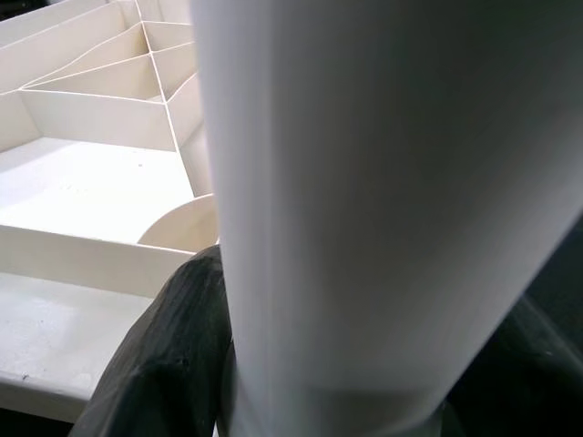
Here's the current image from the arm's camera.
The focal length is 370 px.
Q: between the surface at [140, 326] and the surface at [72, 160] which is further from camera
A: surface at [72, 160]
Q: Tell me which of the leg located at [364, 182] and the surface at [118, 208] is more distant from the lens.
A: surface at [118, 208]
Q: Work out how far the surface at [424, 188] is from the camera's viewpoint. [mm]
A: 47
Q: Figure out the depth difference between the surface at [74, 253] and the closer surface at [208, 398]
[mm]
A: 106
Q: What is the direct line distance between the surface at [208, 398] and the leg located at [364, 182]? [mm]
A: 44
Q: What is the distance between the camera and the surface at [457, 57]? [mm]
A: 41
